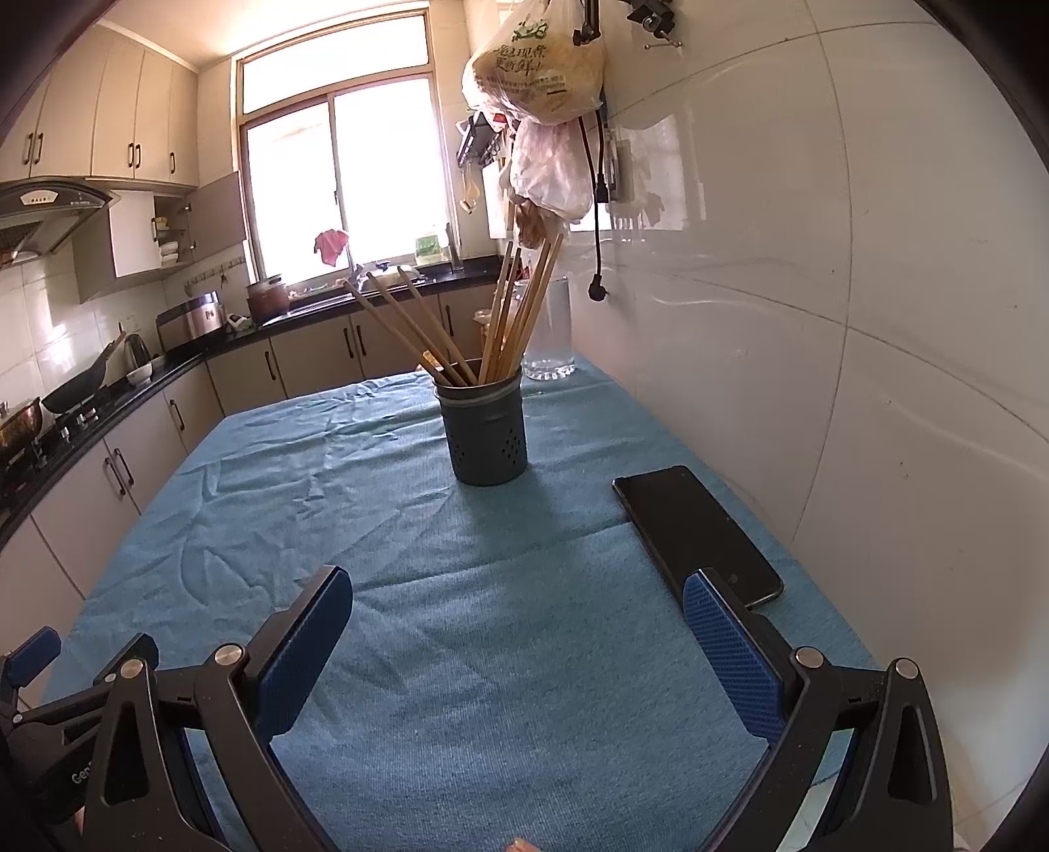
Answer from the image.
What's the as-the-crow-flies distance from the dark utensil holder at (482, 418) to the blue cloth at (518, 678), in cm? 21.1 cm
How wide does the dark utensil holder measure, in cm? 7.1 cm
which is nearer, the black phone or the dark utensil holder The black phone
